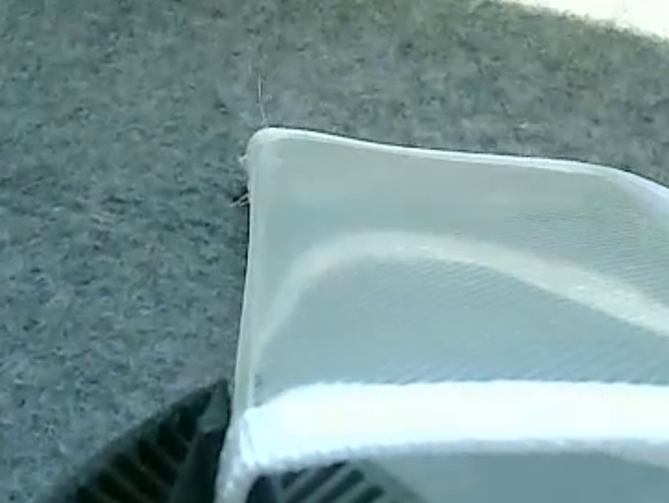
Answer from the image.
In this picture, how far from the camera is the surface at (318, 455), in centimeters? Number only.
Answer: 10.8
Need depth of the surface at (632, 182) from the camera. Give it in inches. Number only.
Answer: 11.7
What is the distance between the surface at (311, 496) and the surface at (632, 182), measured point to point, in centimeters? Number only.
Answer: 22.6
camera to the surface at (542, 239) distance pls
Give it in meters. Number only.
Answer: 0.281
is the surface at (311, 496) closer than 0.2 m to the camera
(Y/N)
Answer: Y
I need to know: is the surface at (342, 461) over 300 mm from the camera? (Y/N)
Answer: N
